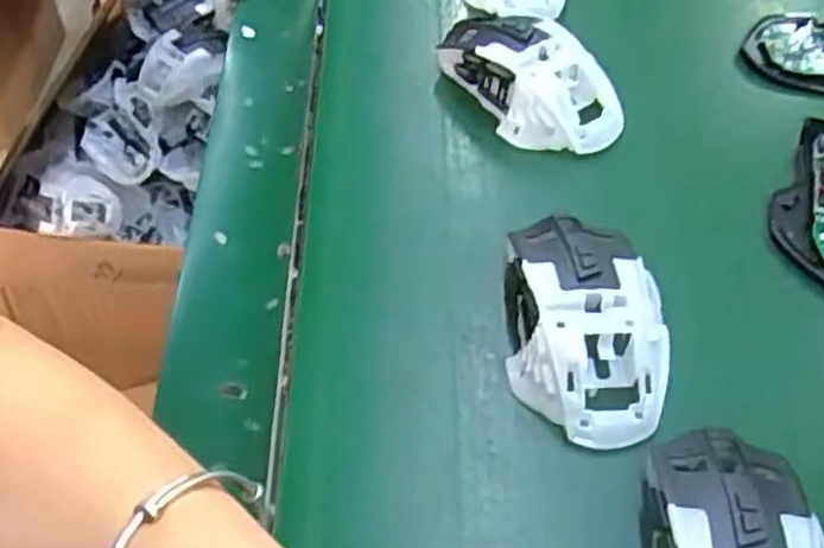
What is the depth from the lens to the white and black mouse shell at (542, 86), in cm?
45.7
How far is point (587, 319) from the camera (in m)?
0.34
